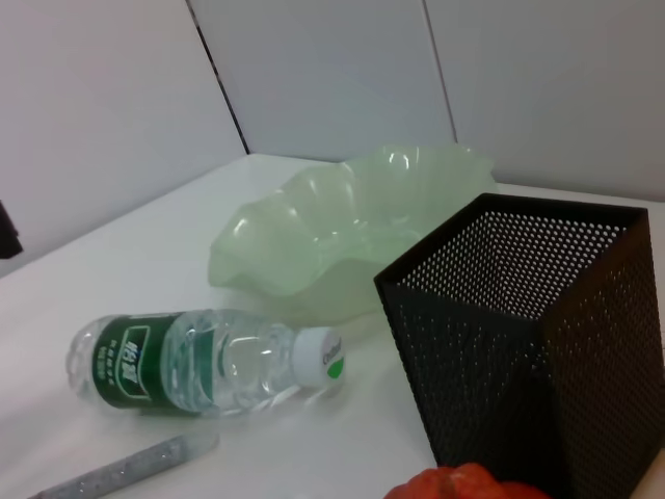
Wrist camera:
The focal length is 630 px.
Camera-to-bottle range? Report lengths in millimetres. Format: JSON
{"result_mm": 350}
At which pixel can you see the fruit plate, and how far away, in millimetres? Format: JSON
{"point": [344, 228], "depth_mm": 532}
